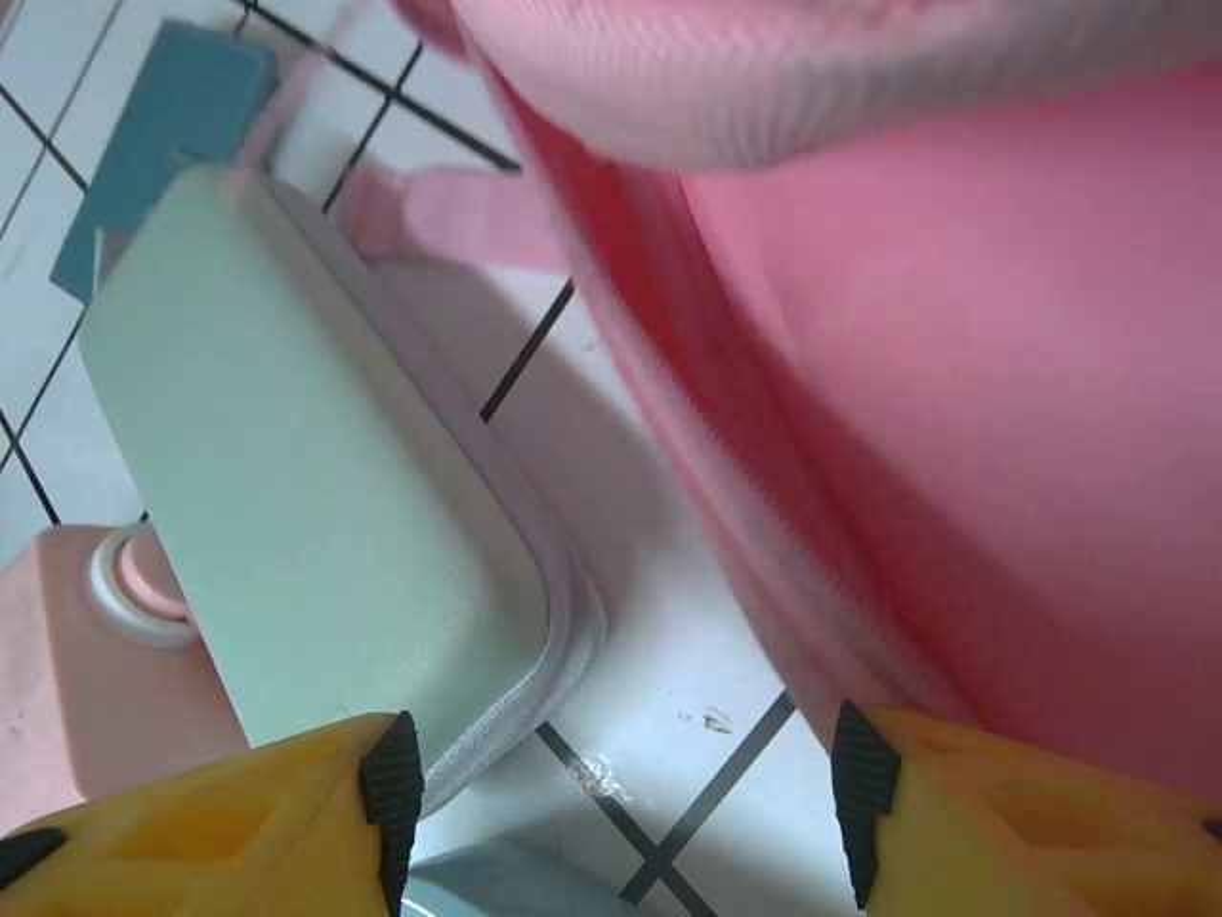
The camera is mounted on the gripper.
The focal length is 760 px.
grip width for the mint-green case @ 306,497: 7 cm
